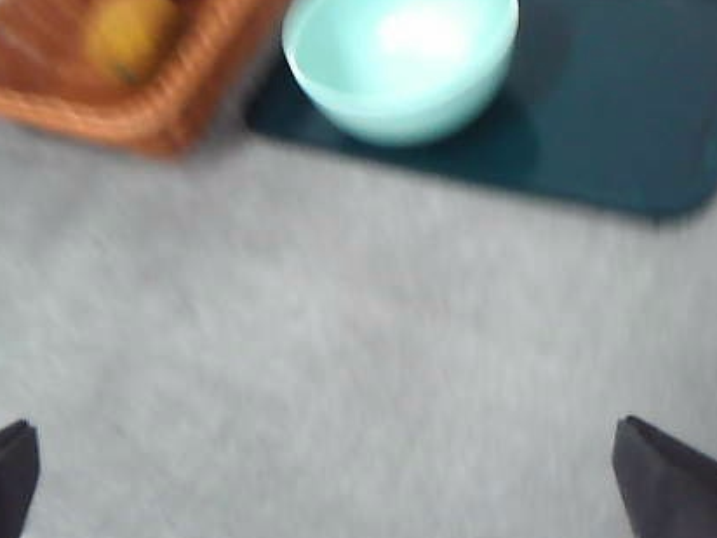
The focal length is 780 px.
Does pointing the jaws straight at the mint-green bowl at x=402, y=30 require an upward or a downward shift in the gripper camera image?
Up
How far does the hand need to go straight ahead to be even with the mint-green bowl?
35.9 cm
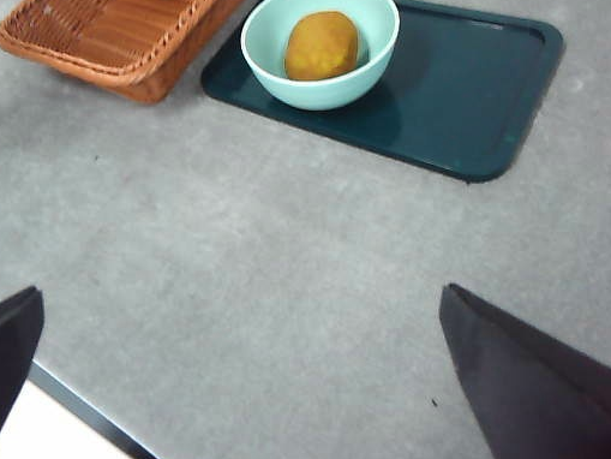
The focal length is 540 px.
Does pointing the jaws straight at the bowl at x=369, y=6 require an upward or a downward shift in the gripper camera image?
Up
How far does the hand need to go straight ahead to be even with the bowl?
34.4 cm
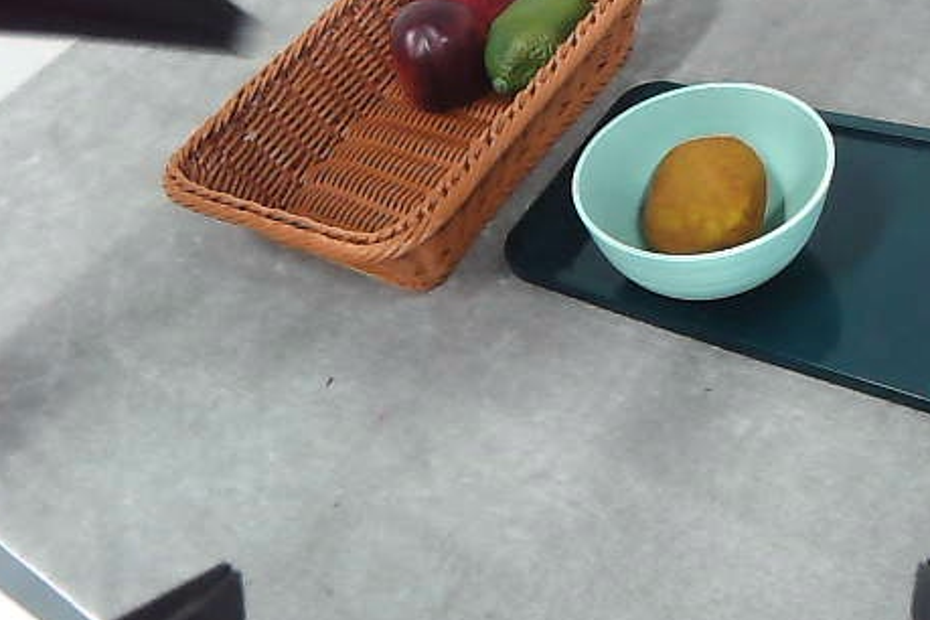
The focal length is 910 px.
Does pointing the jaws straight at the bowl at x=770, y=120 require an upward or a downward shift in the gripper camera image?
Up
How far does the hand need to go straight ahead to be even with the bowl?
35.0 cm
